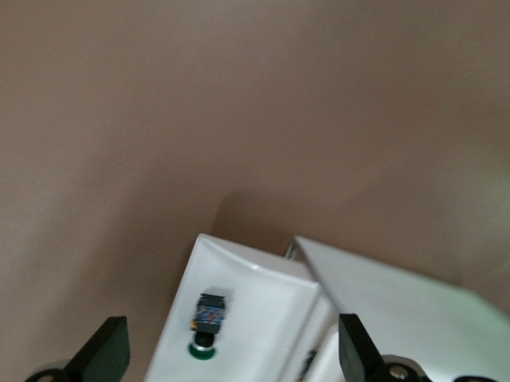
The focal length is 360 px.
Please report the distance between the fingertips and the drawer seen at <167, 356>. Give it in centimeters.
roughly 38.0 cm
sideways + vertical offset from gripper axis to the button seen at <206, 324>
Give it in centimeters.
left 5.0 cm and down 14.4 cm
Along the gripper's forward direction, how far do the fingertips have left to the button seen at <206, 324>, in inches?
roughly 11.0 in
